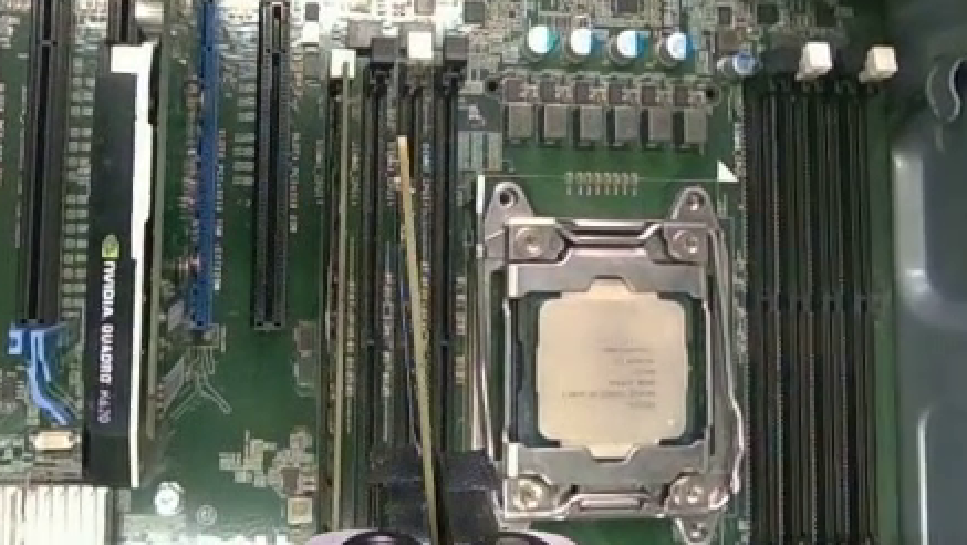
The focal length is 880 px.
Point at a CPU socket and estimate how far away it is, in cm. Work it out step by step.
Position in the image: (598, 364)
Edges: (604, 516), (614, 219)
Size in pixels = sqrt((614 - 604)^2 + (516 - 219)^2) = 297 px
Physical size ≈ 8.2 cm
Depth = focal length * physical size / size in pixels = 880 * 8.2 / 297 = 24.3 cm
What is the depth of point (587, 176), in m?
0.254
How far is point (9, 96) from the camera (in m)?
0.239
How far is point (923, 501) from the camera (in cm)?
24.9
